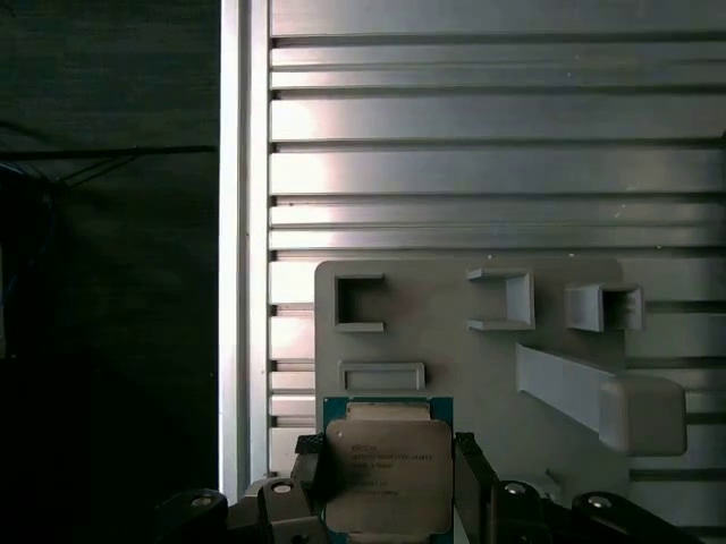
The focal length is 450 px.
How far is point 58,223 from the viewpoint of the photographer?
118.5 centimetres

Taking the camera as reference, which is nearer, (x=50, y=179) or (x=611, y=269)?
(x=611, y=269)

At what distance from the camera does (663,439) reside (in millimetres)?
174

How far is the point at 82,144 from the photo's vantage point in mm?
1202

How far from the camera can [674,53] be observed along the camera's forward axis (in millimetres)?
327

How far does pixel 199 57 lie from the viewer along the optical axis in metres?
1.21

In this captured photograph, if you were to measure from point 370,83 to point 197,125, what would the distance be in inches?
39.71

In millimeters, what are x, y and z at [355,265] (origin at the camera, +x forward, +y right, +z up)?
(321, -4, 8)

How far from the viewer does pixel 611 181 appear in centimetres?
32.5

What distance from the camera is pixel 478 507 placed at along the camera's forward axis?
11.6 centimetres

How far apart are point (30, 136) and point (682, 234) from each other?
1.48 m

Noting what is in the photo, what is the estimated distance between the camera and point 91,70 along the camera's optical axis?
1215 millimetres

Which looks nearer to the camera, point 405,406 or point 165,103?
point 405,406

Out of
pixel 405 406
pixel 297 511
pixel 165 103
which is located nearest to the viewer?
pixel 297 511

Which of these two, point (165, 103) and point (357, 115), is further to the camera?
point (165, 103)

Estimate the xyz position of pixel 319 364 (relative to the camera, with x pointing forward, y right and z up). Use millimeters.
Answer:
(317, -29, -62)

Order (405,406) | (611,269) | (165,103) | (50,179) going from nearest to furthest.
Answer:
(405,406), (611,269), (50,179), (165,103)

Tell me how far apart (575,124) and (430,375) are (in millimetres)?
212

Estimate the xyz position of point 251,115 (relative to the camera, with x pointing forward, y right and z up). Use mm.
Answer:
(334, -81, 120)

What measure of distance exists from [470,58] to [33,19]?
56.54 inches

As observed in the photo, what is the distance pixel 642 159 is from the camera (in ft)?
1.07

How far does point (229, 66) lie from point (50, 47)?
1.26 m

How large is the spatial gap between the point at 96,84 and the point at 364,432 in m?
1.41
